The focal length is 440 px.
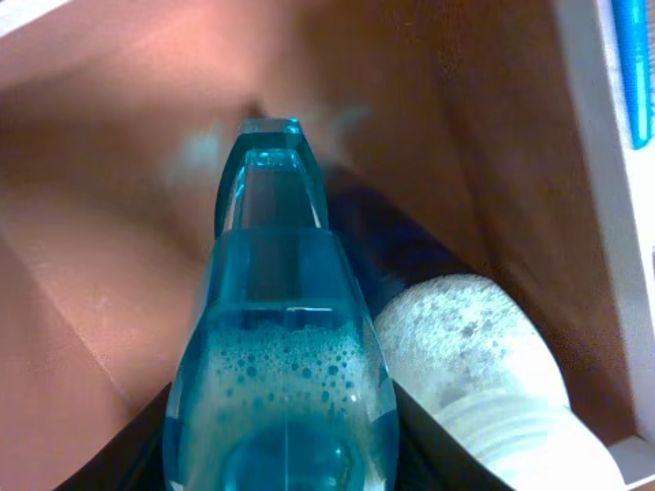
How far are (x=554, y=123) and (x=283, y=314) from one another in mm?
98

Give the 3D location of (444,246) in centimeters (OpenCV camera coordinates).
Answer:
(5.3, 0.0, 20.9)

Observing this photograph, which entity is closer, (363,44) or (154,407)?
(154,407)

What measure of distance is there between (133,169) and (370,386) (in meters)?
0.142

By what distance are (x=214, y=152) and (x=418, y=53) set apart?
0.090 metres

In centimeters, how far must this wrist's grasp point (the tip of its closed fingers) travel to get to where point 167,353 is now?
12.9

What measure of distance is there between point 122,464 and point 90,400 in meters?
0.173

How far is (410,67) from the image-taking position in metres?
0.180

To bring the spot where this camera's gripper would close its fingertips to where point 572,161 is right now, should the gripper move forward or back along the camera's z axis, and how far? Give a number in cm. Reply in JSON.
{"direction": "forward", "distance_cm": 3.1}

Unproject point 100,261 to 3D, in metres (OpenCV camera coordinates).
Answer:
(-0.098, 0.007, 0.182)

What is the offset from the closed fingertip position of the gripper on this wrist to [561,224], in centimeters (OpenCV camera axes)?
(8.2, -4.0, 4.9)

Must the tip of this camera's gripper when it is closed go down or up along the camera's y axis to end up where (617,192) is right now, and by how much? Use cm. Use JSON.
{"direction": "up", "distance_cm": 4.7}

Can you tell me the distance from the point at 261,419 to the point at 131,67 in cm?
14.6

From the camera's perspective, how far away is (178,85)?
0.541 ft

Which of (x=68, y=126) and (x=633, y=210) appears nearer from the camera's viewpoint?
(x=633, y=210)

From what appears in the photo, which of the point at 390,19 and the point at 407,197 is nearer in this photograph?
the point at 390,19

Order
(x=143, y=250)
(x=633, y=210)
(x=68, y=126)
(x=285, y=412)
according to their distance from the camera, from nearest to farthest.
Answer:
(x=285, y=412) → (x=633, y=210) → (x=68, y=126) → (x=143, y=250)

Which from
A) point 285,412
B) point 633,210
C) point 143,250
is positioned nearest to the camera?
point 285,412

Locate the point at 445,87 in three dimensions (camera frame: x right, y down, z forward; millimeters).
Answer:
(48, -64, 185)

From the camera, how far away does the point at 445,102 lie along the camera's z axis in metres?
0.187

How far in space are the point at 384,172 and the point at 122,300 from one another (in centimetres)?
12.8

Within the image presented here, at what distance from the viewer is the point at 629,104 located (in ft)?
0.630

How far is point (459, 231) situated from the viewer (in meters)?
0.208

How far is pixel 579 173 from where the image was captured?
0.125 m

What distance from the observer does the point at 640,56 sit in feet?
0.598

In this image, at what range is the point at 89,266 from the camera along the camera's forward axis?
0.182 meters

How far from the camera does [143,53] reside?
0.520 feet
